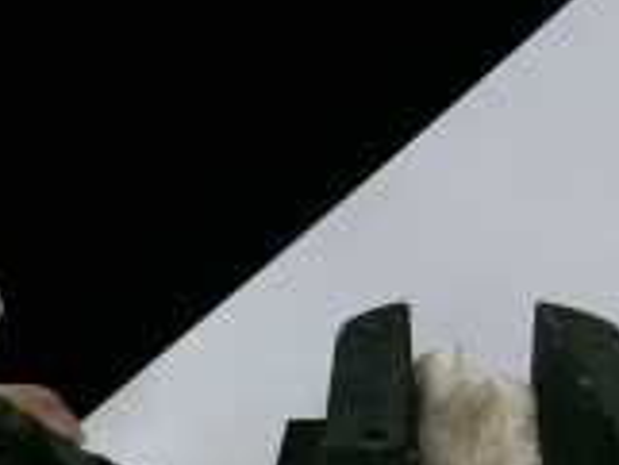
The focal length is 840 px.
**Question:** Quick one: depth of pixel (582, 244)?
**Answer:** about 32.6 cm

**Question:** Quick one: depth of pixel (617, 290)?
**Answer:** about 29.1 cm

**Question:** What distance separates pixel (578, 113) from the camera?
**Answer:** about 41.1 cm

**Question:** How far does the camera sit from pixel (297, 413)?
**Answer:** about 36.3 cm

**Question:** Pixel (297, 386): less than 79 cm from camera? Return a boolean.
**Answer:** true

**Question:** Find the real distance, not the image one, between pixel (617, 290) and pixel (297, 413).
**Answer:** about 14.8 cm

**Question:** Using depth, how far is pixel (582, 244) from pixel (228, 413)?
**Answer:** about 18.7 cm

